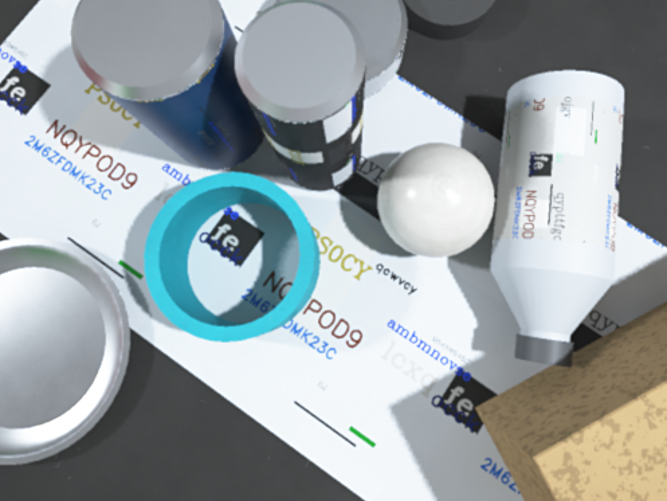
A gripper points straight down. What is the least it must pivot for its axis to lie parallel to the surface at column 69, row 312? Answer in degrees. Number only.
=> 90
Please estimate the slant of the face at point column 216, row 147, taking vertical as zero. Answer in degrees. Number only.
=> 0
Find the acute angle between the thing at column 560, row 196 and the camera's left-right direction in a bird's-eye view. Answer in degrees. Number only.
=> 82
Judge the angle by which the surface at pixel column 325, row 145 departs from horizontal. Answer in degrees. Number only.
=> 90
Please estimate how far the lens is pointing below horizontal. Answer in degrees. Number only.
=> 84
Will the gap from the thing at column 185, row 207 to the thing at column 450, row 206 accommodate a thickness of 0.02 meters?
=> Yep.
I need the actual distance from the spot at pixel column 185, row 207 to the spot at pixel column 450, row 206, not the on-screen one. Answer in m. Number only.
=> 0.15
